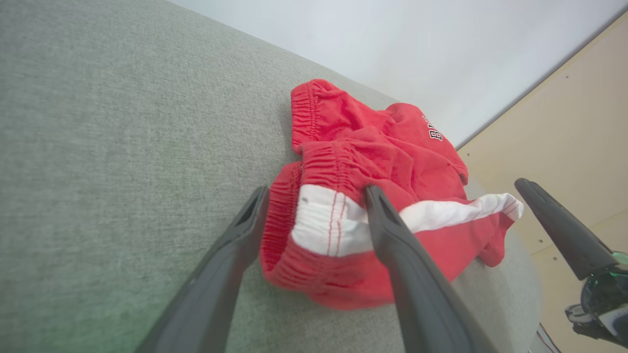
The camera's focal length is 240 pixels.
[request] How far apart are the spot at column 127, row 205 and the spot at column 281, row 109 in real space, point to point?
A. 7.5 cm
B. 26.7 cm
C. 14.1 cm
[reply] C.
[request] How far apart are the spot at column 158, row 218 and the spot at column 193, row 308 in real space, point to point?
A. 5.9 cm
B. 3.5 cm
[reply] A.
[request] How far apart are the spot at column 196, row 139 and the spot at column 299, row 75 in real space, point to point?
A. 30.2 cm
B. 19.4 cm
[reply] B.
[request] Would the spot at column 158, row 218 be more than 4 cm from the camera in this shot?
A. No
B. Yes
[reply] B.
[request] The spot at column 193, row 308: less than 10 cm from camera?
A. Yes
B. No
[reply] A.
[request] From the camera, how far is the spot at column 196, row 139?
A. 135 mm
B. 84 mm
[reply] A.
